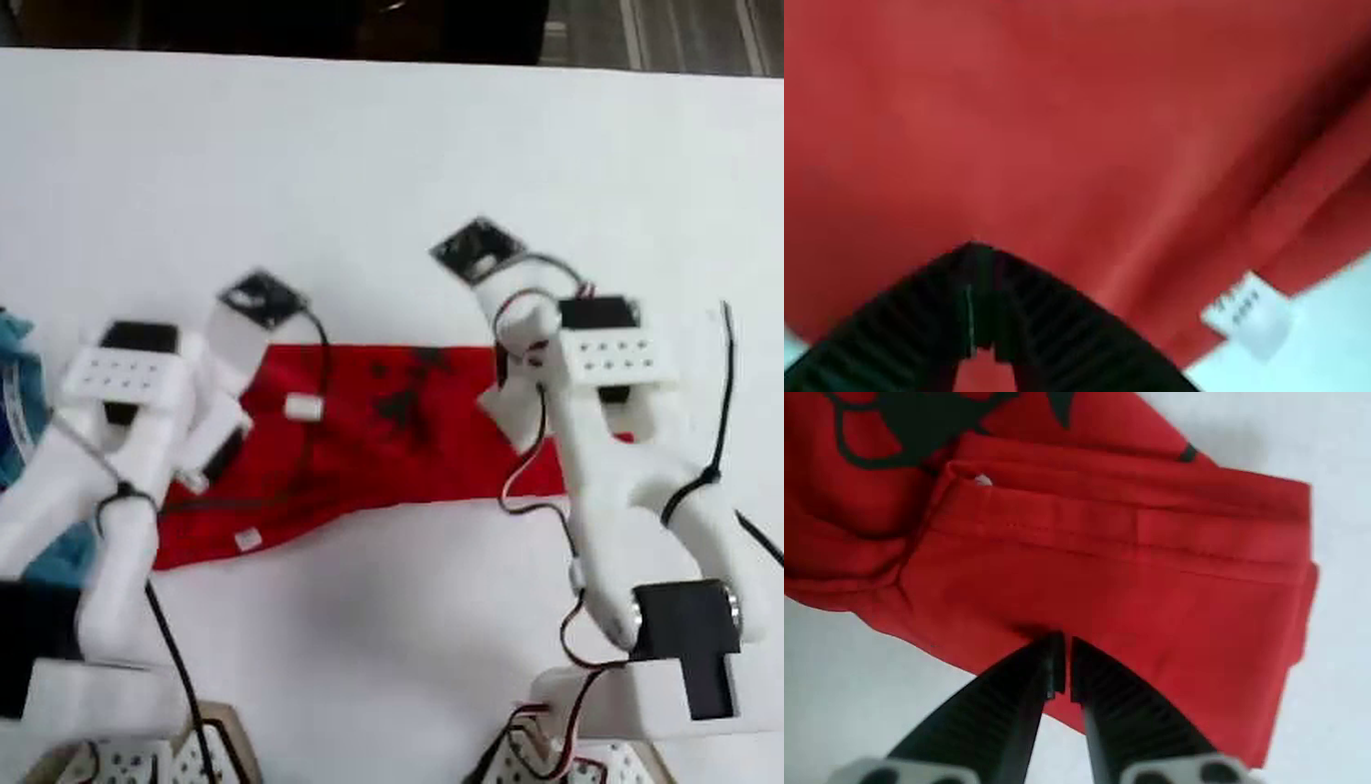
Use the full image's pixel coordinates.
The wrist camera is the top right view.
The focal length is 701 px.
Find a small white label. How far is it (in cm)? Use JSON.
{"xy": [1248, 315], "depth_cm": 15.3}
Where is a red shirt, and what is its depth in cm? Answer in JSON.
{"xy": [1043, 73], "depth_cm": 13.2}
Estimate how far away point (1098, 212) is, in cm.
14.2
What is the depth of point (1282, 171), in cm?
14.1
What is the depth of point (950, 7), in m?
0.13
